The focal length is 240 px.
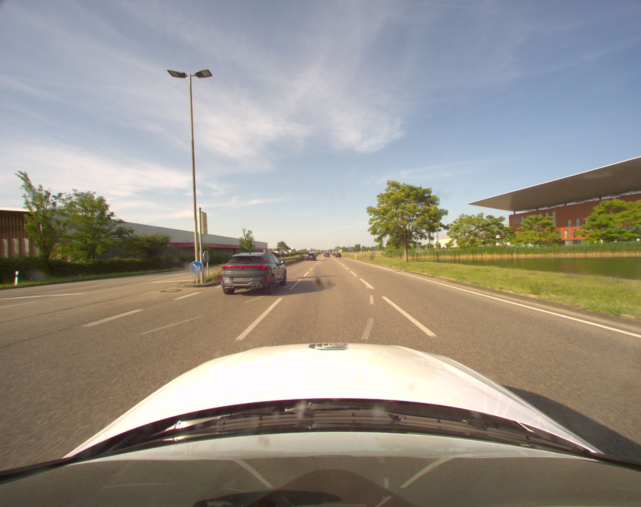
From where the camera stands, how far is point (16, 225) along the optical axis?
119 feet

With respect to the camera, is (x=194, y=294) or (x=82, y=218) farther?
(x=82, y=218)

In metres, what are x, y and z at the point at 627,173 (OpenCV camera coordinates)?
(81.68, -20.98, 64.84)

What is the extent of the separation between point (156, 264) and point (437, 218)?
44674 mm

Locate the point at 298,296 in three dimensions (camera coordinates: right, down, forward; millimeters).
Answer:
(-943, 1557, 8510)

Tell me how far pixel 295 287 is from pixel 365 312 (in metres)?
5.22

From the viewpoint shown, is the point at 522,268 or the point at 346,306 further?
the point at 522,268

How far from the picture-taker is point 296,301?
25.3 ft

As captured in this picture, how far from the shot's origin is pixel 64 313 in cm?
635

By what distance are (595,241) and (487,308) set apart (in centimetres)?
6937

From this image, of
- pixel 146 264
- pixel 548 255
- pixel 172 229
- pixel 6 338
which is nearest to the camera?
pixel 6 338

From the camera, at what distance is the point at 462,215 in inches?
2579

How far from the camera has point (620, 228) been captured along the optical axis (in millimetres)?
46903

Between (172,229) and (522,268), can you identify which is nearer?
(522,268)

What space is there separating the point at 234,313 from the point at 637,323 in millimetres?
8558

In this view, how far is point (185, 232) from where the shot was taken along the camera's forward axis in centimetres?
6526

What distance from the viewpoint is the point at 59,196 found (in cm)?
2663

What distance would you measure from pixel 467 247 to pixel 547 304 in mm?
65061

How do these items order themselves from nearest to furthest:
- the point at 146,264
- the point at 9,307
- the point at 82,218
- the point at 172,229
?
the point at 9,307
the point at 82,218
the point at 146,264
the point at 172,229

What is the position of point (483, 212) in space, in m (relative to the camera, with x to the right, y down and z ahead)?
(41.25, -10.13, 62.47)

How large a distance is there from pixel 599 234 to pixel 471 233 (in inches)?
880

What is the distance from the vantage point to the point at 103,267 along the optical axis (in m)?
31.6

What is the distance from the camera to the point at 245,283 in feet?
24.1
